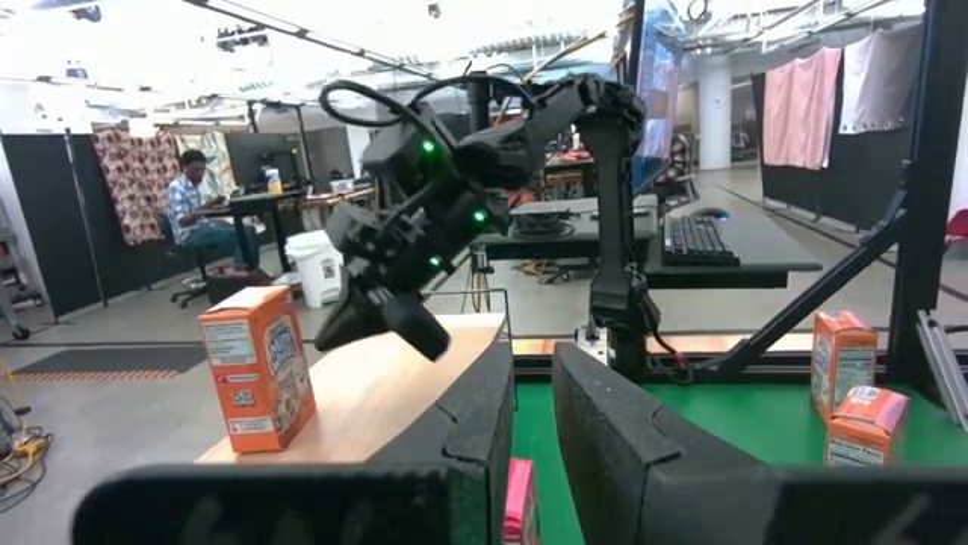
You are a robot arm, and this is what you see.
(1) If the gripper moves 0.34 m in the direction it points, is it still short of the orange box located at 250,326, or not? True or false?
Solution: False.
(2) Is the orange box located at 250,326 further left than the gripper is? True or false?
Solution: True.
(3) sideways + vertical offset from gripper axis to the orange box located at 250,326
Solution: 0.191 m to the left, then 0.105 m down.
